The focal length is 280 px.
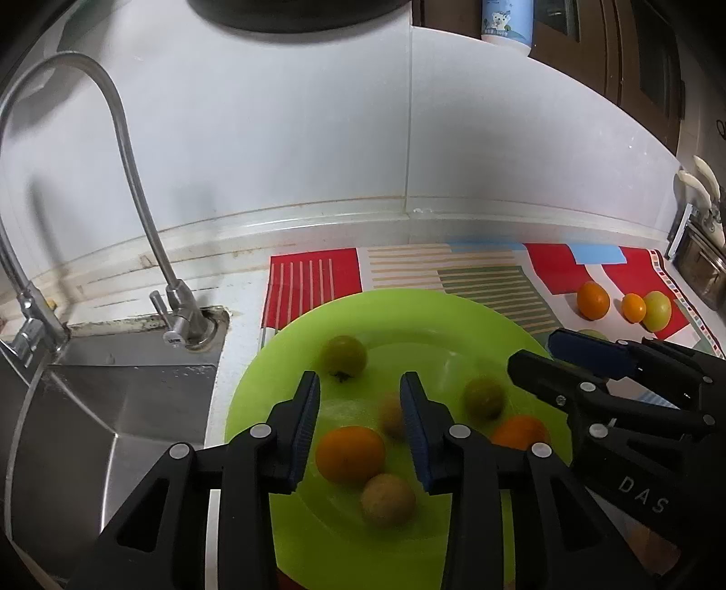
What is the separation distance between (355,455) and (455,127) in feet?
0.94

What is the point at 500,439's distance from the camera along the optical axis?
116 millimetres

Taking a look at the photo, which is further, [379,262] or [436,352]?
[379,262]

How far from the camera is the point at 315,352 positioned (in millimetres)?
186

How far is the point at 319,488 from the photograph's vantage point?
0.12 m

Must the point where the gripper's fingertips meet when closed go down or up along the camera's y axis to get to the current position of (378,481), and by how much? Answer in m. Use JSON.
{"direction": "down", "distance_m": 0.047}

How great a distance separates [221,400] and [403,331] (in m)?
0.14

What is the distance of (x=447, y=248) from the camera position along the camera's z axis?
289 mm

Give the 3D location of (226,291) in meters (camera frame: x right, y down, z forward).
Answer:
(-0.137, -0.018, 0.263)

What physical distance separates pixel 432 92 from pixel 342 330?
232 millimetres

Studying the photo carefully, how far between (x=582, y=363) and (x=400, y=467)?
0.12 meters

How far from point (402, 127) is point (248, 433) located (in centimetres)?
26.6

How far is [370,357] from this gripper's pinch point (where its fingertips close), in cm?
6.3

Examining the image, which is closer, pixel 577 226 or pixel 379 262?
pixel 379 262

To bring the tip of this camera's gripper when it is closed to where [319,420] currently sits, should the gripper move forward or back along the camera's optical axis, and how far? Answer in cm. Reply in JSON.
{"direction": "forward", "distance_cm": 2.8}

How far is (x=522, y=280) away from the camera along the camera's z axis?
10.37 inches

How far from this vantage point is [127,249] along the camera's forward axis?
24.8 centimetres

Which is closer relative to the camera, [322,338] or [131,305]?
[322,338]

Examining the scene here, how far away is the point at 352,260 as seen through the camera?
0.889ft

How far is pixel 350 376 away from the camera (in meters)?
0.18

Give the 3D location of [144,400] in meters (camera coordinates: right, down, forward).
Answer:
(-0.194, 0.083, 0.187)

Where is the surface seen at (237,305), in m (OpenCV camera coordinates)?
(-0.117, -0.003, 0.248)

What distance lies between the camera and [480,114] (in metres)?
0.21

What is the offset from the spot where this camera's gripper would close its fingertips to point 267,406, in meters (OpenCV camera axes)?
(-0.055, 0.024, 0.024)

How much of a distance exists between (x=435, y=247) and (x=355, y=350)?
17.1 cm

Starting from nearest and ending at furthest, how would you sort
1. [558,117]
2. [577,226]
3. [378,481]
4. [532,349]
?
[378,481] < [532,349] < [558,117] < [577,226]

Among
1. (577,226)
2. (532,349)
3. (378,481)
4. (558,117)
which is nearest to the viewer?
(378,481)
